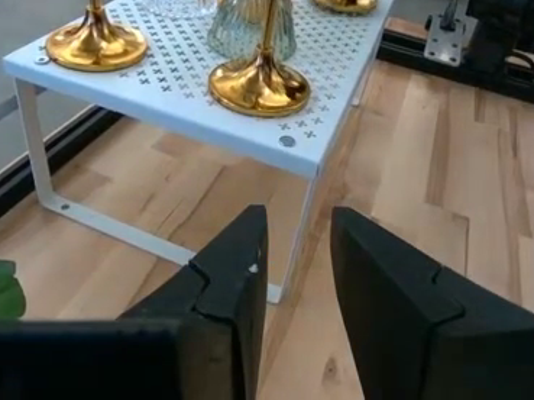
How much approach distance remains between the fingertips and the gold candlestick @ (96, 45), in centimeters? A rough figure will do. 22 centimeters
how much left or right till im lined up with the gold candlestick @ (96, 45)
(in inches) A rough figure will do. 5 inches to the left
